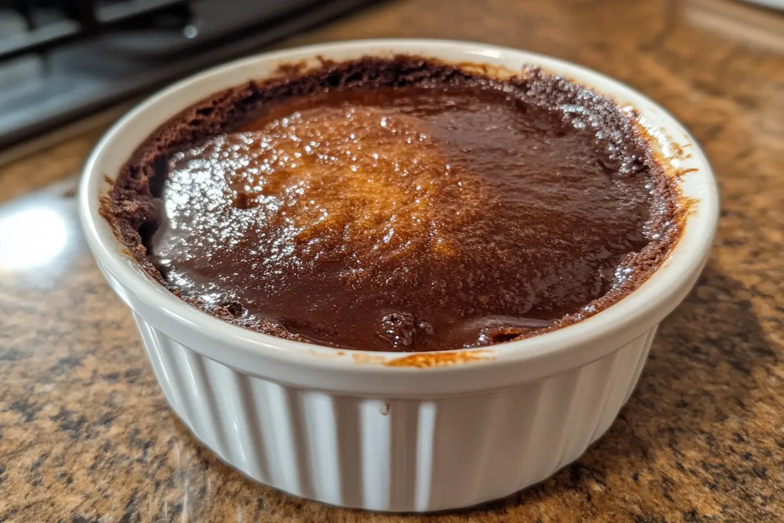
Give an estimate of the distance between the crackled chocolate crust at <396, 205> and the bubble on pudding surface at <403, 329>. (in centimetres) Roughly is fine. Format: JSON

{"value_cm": 3}

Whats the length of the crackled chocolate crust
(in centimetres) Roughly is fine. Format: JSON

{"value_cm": 10}

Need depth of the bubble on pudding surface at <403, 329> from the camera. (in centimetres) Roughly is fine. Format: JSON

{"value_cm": 15}

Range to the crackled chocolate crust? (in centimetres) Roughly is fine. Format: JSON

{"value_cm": 17}

